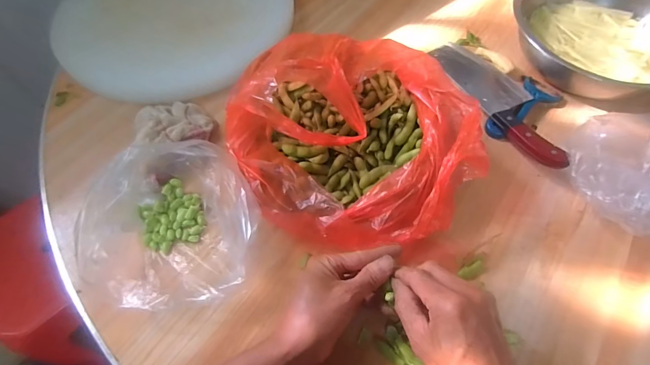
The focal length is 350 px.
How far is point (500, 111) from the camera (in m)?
0.503
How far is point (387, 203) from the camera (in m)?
0.371
